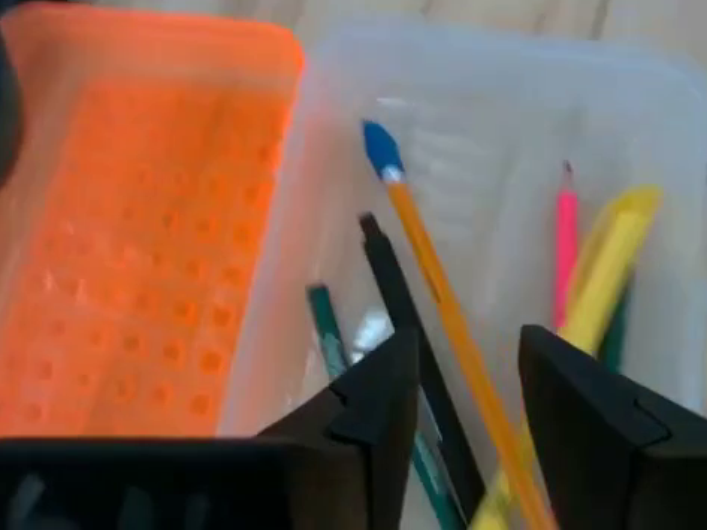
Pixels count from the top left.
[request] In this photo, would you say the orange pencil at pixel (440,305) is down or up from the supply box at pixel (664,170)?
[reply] Down.
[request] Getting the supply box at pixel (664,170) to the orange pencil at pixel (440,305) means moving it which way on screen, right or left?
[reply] Left.
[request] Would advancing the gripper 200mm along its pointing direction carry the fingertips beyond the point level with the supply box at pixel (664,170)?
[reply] Yes.
